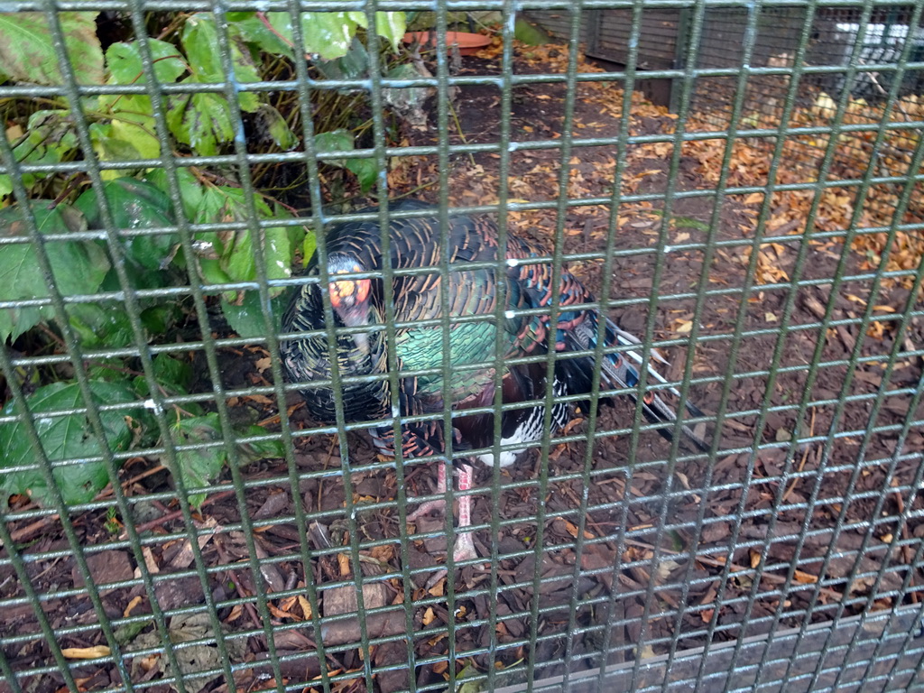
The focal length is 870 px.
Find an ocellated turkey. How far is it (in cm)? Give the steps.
Pixel: (462, 341)
Endpoints: (289, 304), (698, 411)
Size in the image = √((698 - 289)² + (411 - 304)²) = 423 px
Actual size ≈ 53.9 cm
Depth = focal length × actual size / size in the image = 870 × 53.9 / 423 = 110.9 cm
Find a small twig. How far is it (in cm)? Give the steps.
Pixel: (180, 512)
Endpoints: (136, 531), (233, 491)
Size in the image = √((233 - 136)² + (531 - 491)²) = 105 px
Actual size ≈ 12.1 cm
Depth = focal length × actual size / size in the image = 870 × 12.1 / 105 = 100.3 cm
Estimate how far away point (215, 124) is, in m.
0.74
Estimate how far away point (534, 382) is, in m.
1.11
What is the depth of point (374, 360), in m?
1.09
